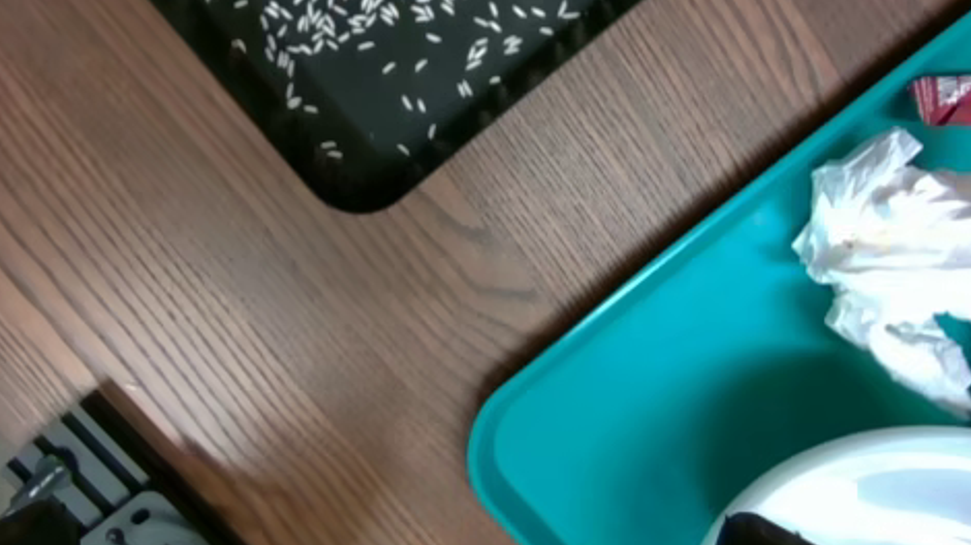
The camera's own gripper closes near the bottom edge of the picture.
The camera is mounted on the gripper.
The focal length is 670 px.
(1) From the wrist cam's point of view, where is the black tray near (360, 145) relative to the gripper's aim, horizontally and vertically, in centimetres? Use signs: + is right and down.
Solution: [-1.6, -0.2]
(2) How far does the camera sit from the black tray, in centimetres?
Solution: 30.2
